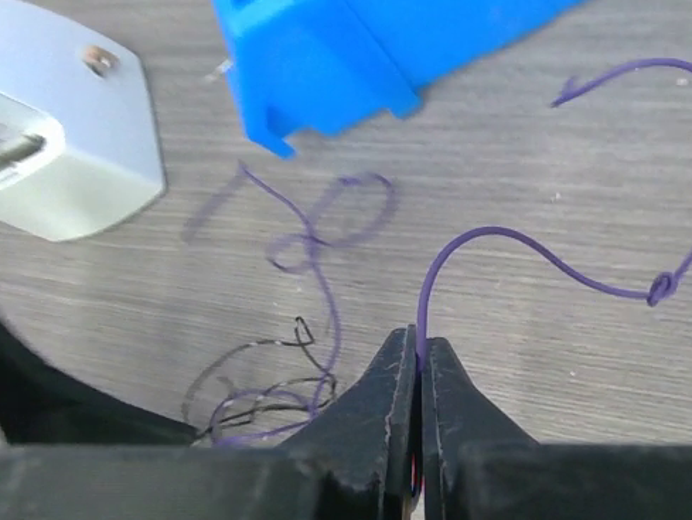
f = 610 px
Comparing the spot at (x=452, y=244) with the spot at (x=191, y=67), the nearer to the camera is the spot at (x=452, y=244).
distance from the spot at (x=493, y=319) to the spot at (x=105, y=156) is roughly 22.4 cm
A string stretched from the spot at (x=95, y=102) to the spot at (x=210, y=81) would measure 6.4 cm.
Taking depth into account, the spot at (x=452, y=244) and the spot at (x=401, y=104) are 7.5 cm apart.
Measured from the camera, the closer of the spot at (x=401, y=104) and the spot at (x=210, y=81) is the spot at (x=401, y=104).
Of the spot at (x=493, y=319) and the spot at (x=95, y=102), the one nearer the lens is the spot at (x=493, y=319).
